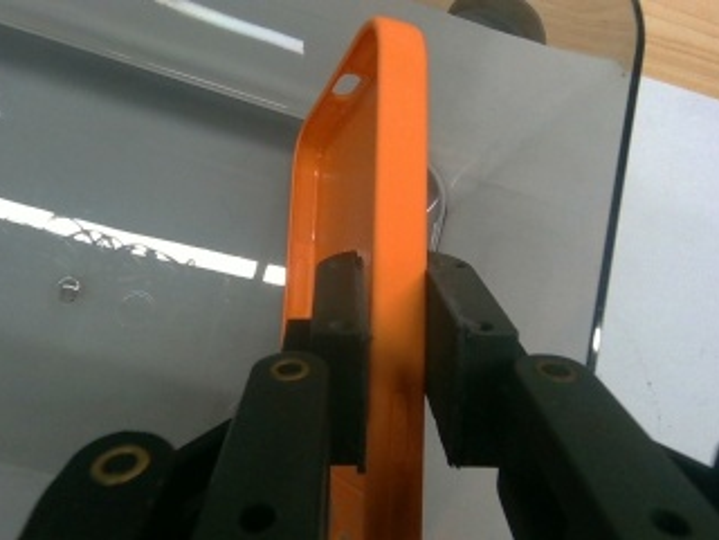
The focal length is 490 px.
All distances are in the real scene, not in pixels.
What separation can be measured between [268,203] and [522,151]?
100 millimetres

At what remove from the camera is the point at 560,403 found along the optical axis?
64mm

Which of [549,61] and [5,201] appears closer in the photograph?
[5,201]

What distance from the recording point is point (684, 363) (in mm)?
185

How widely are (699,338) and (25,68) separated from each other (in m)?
0.264

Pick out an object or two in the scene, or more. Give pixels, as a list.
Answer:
- orange phone case [371, 190]

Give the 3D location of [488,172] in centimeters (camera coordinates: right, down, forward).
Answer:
(4.9, -3.7, 18.7)

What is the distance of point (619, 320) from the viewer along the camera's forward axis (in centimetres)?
18.4

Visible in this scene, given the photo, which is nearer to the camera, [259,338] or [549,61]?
[259,338]

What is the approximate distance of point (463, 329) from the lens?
0.075 meters

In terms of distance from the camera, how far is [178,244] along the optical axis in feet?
0.527

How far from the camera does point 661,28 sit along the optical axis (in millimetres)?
238

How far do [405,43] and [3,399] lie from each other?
0.495ft

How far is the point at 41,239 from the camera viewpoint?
0.503ft

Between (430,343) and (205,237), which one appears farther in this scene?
(205,237)

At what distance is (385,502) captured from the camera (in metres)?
0.081

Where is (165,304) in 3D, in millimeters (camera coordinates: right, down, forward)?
(-63, 11, 156)

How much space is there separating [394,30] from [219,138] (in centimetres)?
9.0
